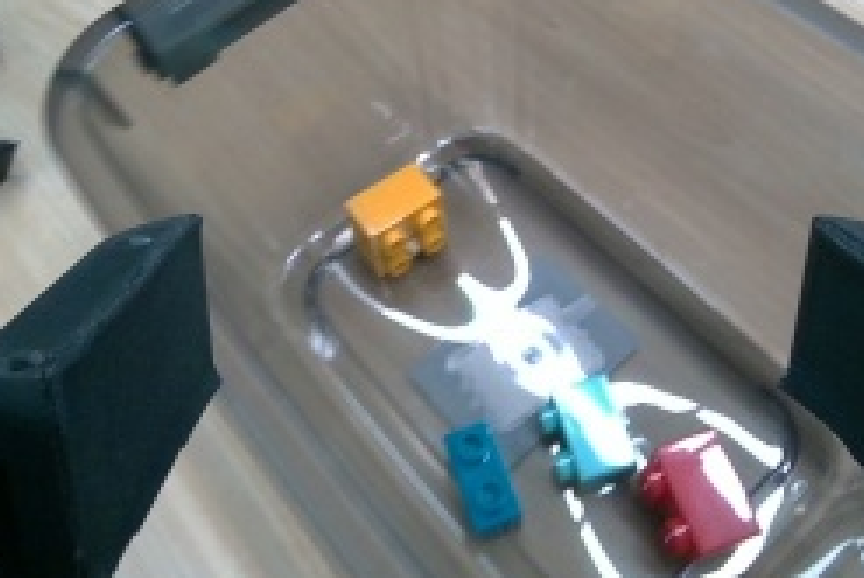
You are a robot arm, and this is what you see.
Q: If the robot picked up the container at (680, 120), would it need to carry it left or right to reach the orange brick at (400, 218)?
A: Left
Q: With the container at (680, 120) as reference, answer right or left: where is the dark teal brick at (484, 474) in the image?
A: Left
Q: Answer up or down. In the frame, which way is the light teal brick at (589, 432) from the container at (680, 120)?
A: Down
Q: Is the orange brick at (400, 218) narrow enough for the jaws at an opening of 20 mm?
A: No
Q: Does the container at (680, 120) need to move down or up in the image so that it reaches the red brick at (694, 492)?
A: Down
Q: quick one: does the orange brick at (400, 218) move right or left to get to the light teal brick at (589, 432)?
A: Right
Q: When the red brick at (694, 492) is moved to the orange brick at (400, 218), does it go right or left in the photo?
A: Left
